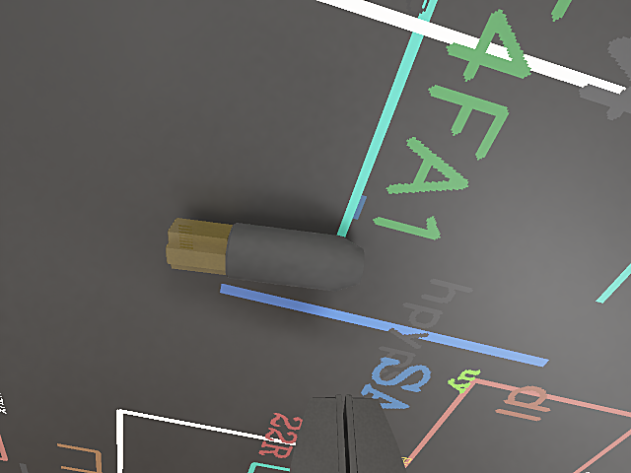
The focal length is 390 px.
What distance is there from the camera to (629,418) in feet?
0.487

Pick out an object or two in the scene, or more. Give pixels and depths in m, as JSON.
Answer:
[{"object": "plug", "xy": [265, 254], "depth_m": 0.096}]

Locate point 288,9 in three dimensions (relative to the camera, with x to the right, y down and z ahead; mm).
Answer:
(-5, -45, 79)

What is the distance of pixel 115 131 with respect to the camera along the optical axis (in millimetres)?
94

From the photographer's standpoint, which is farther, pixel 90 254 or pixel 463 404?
pixel 463 404

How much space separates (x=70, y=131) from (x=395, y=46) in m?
0.078

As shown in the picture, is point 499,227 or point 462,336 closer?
point 499,227

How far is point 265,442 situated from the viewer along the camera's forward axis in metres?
0.168

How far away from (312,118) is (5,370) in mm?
149

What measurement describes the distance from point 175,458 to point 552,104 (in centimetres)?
19.6

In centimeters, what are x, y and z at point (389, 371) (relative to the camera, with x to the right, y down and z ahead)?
(2.6, 4.8, 13.9)

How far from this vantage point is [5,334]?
0.136 meters

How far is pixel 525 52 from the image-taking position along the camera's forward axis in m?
0.081

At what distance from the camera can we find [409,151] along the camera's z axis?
0.308ft

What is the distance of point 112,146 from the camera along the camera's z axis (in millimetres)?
96

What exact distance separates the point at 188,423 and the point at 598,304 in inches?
6.07

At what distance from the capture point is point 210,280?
11.9 centimetres

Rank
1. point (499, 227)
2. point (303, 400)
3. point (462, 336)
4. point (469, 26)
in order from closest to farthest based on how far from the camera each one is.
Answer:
point (469, 26)
point (499, 227)
point (462, 336)
point (303, 400)
